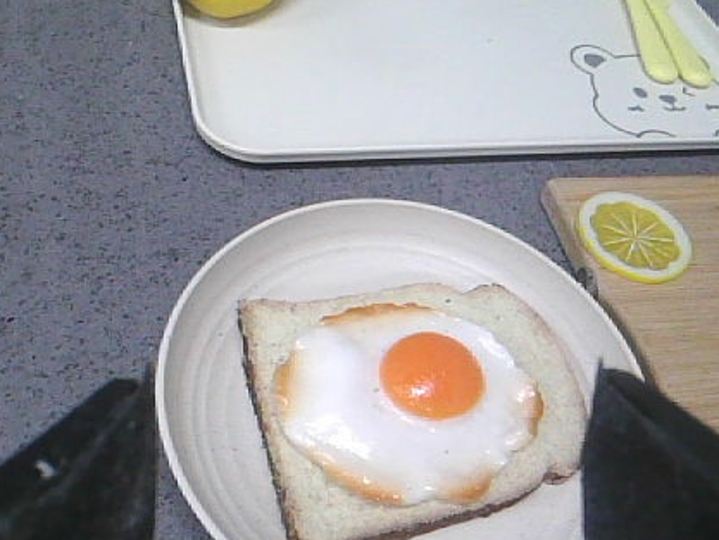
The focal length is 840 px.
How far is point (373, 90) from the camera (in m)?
0.496
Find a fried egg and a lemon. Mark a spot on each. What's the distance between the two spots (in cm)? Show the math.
Fried egg: at (402, 397), depth ≈ 32.7 cm
Lemon: at (628, 230), depth ≈ 43.3 cm
Difference in the image plane ≈ 13.6 cm
Depth difference = 43.3 − 32.7 = 10.6 cm
Distance = √(difference in the image plane² + depth difference²) = √(13.6² + 10.6²) = 17.2 cm
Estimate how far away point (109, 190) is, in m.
0.405
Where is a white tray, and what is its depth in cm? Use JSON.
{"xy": [452, 35], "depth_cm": 55.3}
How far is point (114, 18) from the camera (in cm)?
49.7
